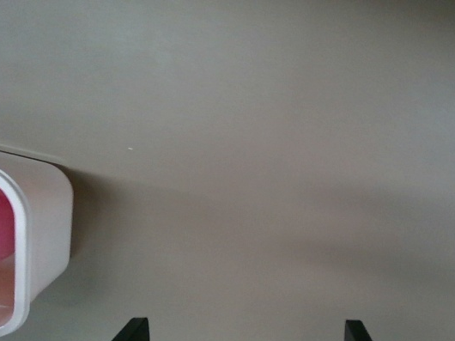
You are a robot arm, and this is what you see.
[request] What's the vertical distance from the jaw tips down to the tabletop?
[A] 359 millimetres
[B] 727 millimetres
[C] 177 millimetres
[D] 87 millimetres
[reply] A
